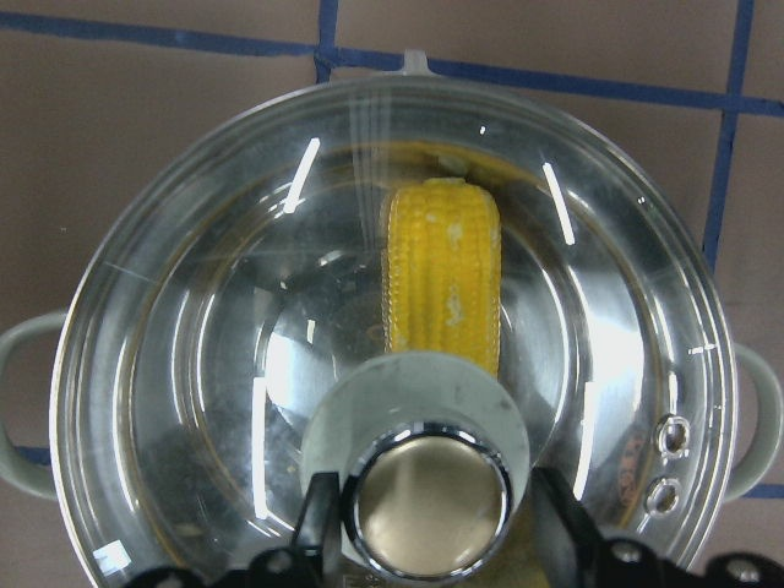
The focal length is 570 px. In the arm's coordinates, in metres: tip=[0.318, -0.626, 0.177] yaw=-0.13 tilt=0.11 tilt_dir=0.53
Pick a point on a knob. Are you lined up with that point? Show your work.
Knob: pixel (425, 516)
Spot straight below the gripper: (436, 499)
Error right in the image ≈ -0.004 m
Error up in the image ≈ -0.001 m
Image right, in the arm's axes = (cos(yaw), sin(yaw)) = (cos(-0.13), sin(-0.13)) = (0.992, -0.130)
Image up, in the arm's axes = (-sin(yaw), cos(yaw)) = (0.130, 0.992)
Move = error right * image right + error up * image up = -0.004 * (0.992, -0.130) + (-0.001) * (0.130, 0.992) = (-0.004, 0.000) m
New position = tip + move = (0.318, -0.626) + (-0.004, 0.000) = (0.314, -0.626) m
Length of the move = sqrt((-0.004)^2 + 0.000^2) = 0.004 m
Lined up (within 0.02 m)? 0.004 < 0.02, so yes
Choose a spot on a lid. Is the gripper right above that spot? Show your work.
Lid: pixel (184, 368)
Spot straight below the gripper: (436, 499)
Error right in the image ≈ -0.091 m
Error up in the image ≈ 0.026 m
Image right, in the arm's axes = (cos(yaw), sin(yaw)) = (cos(-0.13), sin(-0.13)) = (0.992, -0.130)
Image up, in the arm's axes = (-sin(yaw), cos(yaw)) = (0.130, 0.992)
Move = error right * image right + error up * image up = -0.091 * (0.992, -0.130) + 0.026 * (0.130, 0.992) = (-0.087, 0.038) m
New position = tip + move = (0.318, -0.626) + (-0.087, 0.038) = (0.231, -0.588) m
Length of the move = sqrt((-0.087)^2 + 0.038^2) = 0.095 m
Lined up (within 0.02 m)? 0.095 >= 0.02, so no
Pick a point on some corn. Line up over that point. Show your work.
Corn: pixel (445, 281)
Spot straight below the gripper: (436, 499)
Error right in the image ≈ 0.017 m
Error up in the image ≈ 0.060 m
Image right, in the arm's axes = (cos(yaw), sin(yaw)) = (cos(-0.13), sin(-0.13)) = (0.992, -0.130)
Image up, in the arm's axes = (-sin(yaw), cos(yaw)) = (0.130, 0.992)
Move = error right * image right + error up * image up = 0.017 * (0.992, -0.130) + 0.060 * (0.130, 0.992) = (0.025, 0.057) m
New position = tip + move = (0.318, -0.626) + (0.025, 0.057) = (0.343, -0.569) m
Length of the move = sqrt(0.025^2 + 0.057^2) = 0.062 m
Lined up already (within 0.02 m)? 0.062 >= 0.02, so no
